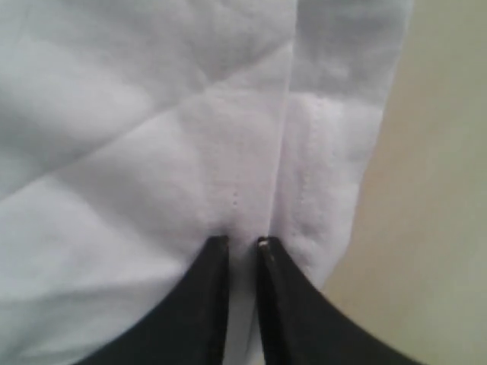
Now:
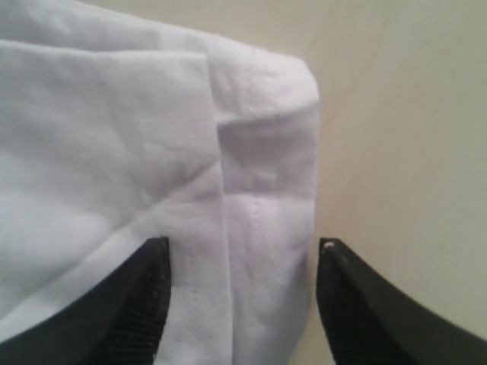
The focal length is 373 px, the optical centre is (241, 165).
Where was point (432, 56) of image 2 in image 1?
out of view
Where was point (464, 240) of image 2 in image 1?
out of view
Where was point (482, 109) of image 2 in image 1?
out of view
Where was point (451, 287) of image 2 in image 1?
out of view
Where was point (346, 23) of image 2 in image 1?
out of view
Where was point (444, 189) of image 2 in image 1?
out of view
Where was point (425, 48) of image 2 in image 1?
out of view
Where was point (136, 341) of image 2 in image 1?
on the gripper
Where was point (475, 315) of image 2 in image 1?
out of view
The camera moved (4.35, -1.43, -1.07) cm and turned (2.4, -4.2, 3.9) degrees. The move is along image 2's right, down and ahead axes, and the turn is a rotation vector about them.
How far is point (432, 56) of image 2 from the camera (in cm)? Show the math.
Match in image 1: out of view, so can't triangulate
Depth ≈ 11.7 cm
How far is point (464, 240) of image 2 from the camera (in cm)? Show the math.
Match in image 1: out of view, so can't triangulate
Depth ≈ 13.3 cm
